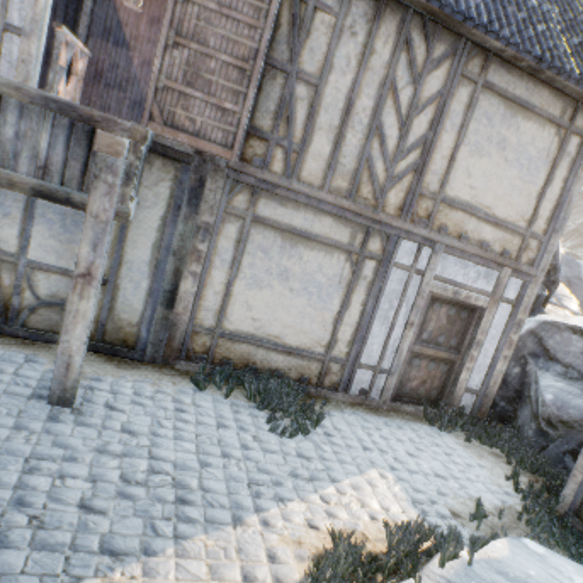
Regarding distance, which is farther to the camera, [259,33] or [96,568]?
[259,33]

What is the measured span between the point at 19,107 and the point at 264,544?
456cm

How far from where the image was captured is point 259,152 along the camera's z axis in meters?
7.94

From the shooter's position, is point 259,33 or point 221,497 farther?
point 259,33

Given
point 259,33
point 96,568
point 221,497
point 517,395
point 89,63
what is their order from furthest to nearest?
1. point 89,63
2. point 517,395
3. point 259,33
4. point 221,497
5. point 96,568

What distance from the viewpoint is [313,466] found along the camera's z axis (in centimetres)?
638

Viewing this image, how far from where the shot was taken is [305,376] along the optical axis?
28.8ft

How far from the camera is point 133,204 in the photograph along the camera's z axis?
654 cm

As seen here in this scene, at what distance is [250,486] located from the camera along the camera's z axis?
557cm

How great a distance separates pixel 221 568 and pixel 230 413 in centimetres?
307

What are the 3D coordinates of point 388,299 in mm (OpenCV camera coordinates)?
(1615, 164, 8771)

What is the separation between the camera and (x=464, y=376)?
9.31 m

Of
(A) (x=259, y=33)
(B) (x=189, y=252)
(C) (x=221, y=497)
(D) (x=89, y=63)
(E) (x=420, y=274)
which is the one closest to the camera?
(C) (x=221, y=497)

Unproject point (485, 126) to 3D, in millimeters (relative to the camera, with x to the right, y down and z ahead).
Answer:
(3044, -2525, 8430)

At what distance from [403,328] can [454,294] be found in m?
1.05

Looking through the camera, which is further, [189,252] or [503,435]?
[503,435]

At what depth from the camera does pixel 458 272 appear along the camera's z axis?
890cm

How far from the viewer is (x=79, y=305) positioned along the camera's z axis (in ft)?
19.9

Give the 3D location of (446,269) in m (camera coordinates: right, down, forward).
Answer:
(2.60, -0.35, 8.84)

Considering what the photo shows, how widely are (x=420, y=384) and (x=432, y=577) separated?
5.18 metres

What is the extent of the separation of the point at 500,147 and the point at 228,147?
4247mm

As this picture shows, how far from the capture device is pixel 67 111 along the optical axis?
5.71 meters

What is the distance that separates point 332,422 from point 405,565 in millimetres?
3380
